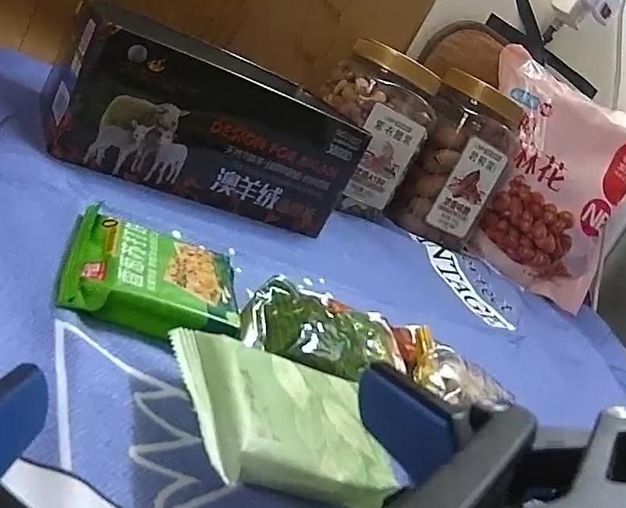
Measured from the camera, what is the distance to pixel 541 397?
37.5 centimetres

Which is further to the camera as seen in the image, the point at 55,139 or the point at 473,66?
the point at 473,66

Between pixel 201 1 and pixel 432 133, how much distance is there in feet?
0.805

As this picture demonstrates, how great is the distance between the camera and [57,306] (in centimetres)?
19.8

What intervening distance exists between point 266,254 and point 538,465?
0.258 metres

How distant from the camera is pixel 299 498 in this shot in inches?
7.41

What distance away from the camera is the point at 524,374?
0.393 meters

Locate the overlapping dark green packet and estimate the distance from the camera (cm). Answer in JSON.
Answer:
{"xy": [312, 329], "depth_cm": 26.3}

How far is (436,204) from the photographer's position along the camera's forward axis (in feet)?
1.839

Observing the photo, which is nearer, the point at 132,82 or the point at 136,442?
the point at 136,442

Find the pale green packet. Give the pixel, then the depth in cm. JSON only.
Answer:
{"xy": [292, 424], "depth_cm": 18.6}

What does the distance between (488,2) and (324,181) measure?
1.154ft

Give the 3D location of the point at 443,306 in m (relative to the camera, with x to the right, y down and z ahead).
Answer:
(0.098, 0.039, 0.435)

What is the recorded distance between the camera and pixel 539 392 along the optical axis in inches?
15.00

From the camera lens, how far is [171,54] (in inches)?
12.03

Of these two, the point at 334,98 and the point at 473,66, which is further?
the point at 473,66

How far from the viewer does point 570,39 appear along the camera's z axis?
2.149ft

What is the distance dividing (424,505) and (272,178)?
1.042 feet

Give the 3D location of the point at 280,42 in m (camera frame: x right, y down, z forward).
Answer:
(-0.027, -0.199, 0.534)
